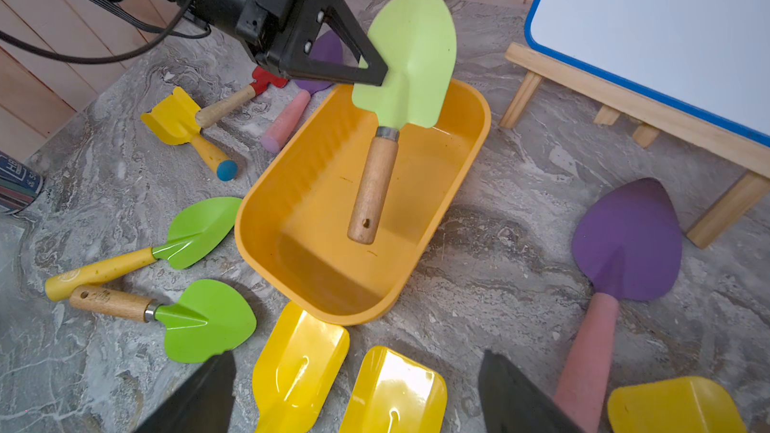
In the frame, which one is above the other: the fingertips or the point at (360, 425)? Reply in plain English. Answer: The fingertips appear above the point at (360, 425) in the frame.
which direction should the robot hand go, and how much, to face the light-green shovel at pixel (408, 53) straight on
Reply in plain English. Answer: You'd go 3.6 cm to the right and 6.3 cm up.
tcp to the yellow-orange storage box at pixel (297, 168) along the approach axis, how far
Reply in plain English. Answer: 24.6 cm.
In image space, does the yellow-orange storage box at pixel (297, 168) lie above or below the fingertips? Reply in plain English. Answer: The yellow-orange storage box at pixel (297, 168) appears above the fingertips in the picture.
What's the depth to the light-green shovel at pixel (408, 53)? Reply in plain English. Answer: 25.3 cm from the camera.
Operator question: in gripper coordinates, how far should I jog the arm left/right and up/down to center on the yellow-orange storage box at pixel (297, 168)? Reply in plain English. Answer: The alignment correction needed for the yellow-orange storage box at pixel (297, 168) in the tool frame is 6.8 cm to the left and 4.5 cm down.
